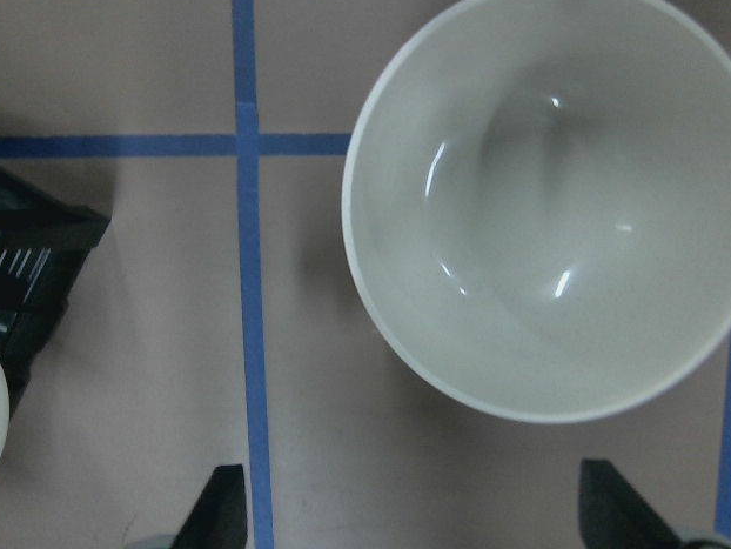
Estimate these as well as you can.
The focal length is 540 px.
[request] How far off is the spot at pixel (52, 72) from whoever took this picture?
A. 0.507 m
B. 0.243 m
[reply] B.
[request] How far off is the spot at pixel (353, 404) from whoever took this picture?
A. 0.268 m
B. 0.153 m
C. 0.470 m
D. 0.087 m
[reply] A.
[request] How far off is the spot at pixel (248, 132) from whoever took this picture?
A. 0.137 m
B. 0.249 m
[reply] B.
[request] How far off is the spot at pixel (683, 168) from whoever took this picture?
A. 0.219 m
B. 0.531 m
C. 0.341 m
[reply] A.
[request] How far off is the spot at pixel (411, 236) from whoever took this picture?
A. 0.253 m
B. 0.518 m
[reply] A.
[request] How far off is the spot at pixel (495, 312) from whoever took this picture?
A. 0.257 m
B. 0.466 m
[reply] A.
